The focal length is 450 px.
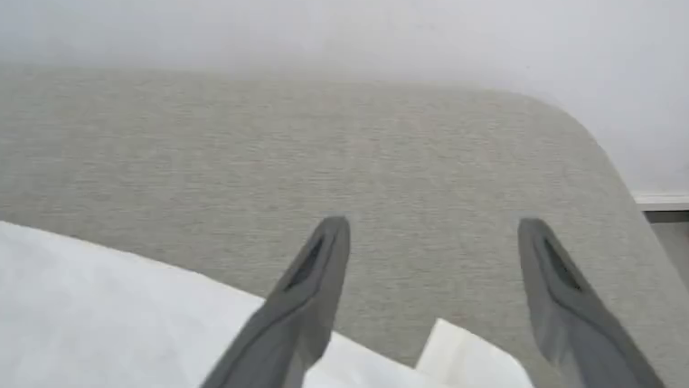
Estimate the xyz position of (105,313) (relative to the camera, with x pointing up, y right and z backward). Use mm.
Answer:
(-52, -104, -221)

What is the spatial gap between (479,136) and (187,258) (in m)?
0.22

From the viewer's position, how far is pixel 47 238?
0.24m

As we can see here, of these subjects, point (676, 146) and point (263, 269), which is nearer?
point (263, 269)

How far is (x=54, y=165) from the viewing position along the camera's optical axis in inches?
10.88

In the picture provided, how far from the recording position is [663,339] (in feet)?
0.78

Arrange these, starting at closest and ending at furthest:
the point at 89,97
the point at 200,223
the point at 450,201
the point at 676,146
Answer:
the point at 200,223
the point at 450,201
the point at 89,97
the point at 676,146

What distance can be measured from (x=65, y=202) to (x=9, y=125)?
7.6 centimetres

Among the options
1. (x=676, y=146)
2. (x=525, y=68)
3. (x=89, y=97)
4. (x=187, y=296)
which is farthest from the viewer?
(x=676, y=146)

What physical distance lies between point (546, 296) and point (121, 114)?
11.71 inches

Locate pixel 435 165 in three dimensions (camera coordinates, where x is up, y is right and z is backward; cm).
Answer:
(1.9, 6.2, -30.7)

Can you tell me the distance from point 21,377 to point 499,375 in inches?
7.97

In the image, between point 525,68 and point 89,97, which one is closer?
point 89,97

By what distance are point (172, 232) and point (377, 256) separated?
0.350ft

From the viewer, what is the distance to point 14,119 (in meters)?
0.30

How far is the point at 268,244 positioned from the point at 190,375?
7.2cm

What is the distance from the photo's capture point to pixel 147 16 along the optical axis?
41.4cm

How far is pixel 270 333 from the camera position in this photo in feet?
0.27

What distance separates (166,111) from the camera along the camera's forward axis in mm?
316

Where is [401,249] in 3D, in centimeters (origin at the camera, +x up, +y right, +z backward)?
(-3.2, 3.2, -25.8)

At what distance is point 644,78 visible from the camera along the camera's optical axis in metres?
0.47

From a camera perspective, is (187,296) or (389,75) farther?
(389,75)

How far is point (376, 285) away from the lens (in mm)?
241
